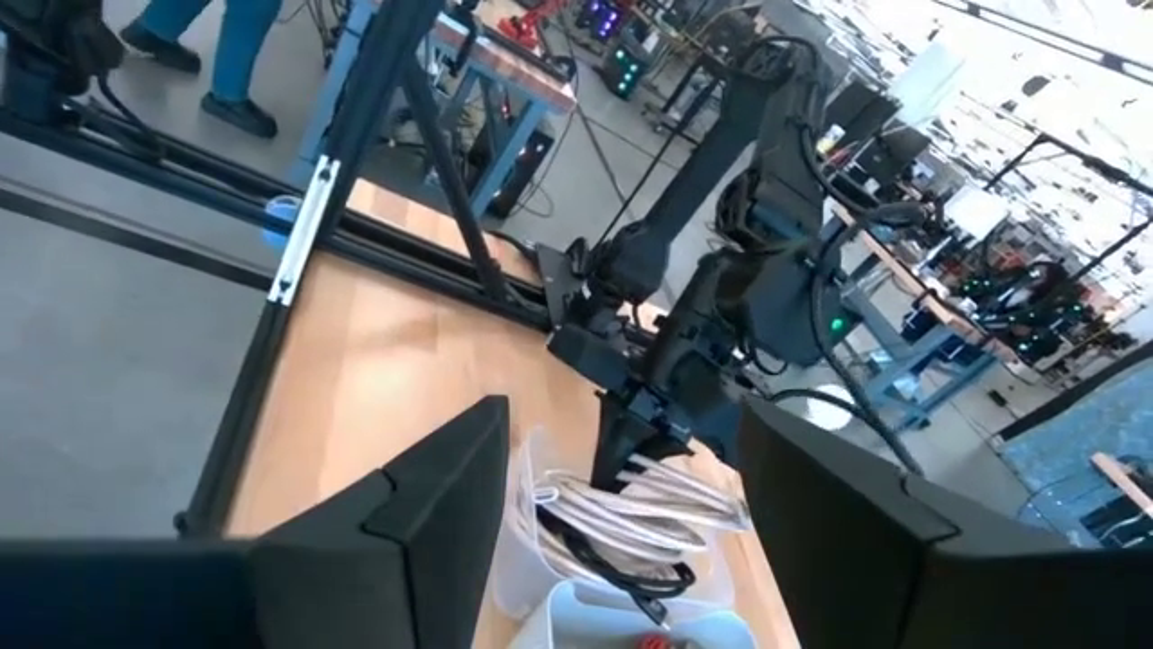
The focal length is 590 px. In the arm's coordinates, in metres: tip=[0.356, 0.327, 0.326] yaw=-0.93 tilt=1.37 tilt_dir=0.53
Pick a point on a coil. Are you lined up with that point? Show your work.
Coil: at (631, 514)
Spot straight below the gripper: below the picture
Offset right in the picture ≈ 0.162 m
Offset up in the picture ≈ 0.196 m
Picture right, in the arm's axes = (cos(yaw), sin(yaw)) = (cos(-0.93), sin(-0.93)) = (0.598, -0.802)
Picture up, in the arm's axes = (-sin(yaw), cos(yaw)) = (0.802, 0.598)
Move = offset right * picture right + offset up * picture up = 0.162 * (0.598, -0.802) + 0.196 * (0.802, 0.598) = (0.254, -0.013) m
Goal = tip + move = (0.356, 0.327) + (0.254, -0.013) = (0.610, 0.314) m
Length of the move = sqrt(0.254^2 + (-0.013)^2) = 0.254 m
Lined up (within 0.02 m)? 0.254 >= 0.02, so no
